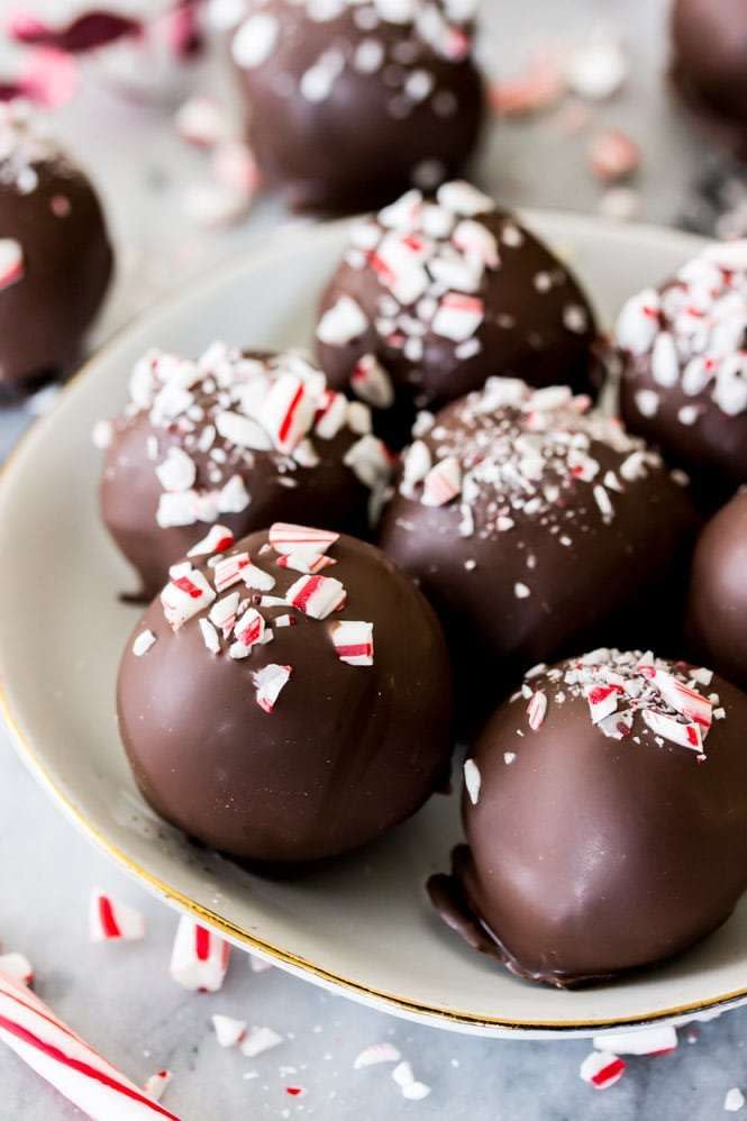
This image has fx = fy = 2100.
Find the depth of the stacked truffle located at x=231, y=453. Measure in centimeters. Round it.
22 cm.

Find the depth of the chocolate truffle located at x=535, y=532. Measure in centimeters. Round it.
22 cm.

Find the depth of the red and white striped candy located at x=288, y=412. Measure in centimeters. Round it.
22 cm.

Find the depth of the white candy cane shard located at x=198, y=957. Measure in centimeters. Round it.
22 cm.

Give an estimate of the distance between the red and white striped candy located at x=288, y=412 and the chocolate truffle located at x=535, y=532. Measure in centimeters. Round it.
3 cm.

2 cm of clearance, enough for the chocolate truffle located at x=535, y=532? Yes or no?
No.

